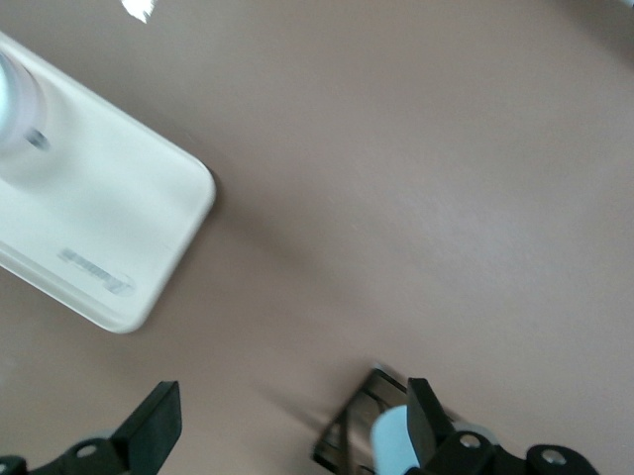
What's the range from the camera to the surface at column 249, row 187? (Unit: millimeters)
416 mm
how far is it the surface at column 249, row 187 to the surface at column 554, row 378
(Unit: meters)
0.403 m
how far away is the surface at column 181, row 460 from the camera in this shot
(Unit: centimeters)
46.3 cm
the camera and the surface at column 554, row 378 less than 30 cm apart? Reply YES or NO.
NO
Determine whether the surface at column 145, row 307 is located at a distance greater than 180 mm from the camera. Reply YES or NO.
YES
